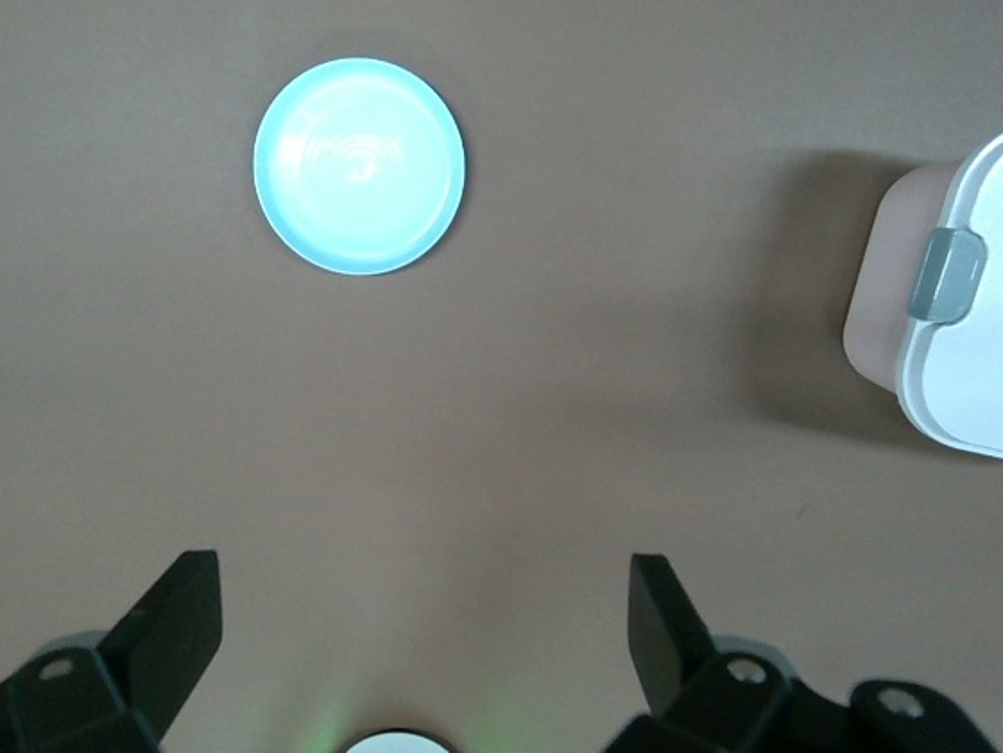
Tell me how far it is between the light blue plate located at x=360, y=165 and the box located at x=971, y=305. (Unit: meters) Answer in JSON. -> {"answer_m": 0.481}
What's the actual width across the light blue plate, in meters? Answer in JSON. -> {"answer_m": 0.187}
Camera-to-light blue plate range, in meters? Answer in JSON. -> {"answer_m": 0.611}
